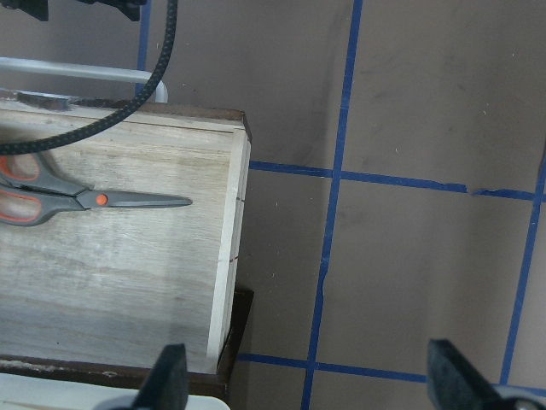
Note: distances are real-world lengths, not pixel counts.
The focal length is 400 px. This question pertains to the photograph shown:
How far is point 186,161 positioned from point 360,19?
0.26 metres

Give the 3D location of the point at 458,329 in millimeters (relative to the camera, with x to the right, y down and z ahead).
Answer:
(225, 149, 482)

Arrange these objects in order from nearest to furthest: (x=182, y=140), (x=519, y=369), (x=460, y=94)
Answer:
(x=182, y=140) → (x=460, y=94) → (x=519, y=369)

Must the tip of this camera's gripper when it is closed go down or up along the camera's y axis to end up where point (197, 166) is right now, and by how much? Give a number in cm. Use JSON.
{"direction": "up", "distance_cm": 9.6}

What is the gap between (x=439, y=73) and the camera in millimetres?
453

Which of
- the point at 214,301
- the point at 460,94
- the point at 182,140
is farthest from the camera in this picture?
the point at 460,94

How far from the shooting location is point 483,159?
18.14 inches

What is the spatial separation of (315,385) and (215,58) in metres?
0.42

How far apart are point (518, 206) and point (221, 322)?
373mm

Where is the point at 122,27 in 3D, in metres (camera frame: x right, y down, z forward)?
(-0.178, -0.210, 0.463)

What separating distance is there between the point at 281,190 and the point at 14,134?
27.5 centimetres

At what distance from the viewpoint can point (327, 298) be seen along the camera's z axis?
48.5 cm

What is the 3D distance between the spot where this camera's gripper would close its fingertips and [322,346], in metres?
0.35

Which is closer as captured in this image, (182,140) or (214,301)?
(214,301)

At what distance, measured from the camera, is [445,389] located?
12.9 cm

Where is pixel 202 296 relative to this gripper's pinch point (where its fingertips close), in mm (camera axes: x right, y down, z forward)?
(-78, 25, 203)

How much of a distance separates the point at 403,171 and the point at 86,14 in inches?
16.38

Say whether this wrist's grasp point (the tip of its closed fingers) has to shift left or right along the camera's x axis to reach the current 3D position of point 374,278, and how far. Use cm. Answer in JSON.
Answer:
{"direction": "right", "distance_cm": 10.9}

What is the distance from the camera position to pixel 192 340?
1.190 ft

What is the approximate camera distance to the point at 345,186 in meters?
0.47

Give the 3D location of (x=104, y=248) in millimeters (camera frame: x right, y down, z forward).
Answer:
(-158, 38, 368)

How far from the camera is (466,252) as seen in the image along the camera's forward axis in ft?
1.55

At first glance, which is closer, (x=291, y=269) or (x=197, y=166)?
(x=197, y=166)

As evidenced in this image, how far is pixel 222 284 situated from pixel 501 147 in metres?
0.36

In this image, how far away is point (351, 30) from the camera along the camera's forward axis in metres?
0.45

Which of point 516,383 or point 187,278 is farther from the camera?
point 516,383

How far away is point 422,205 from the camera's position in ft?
1.54
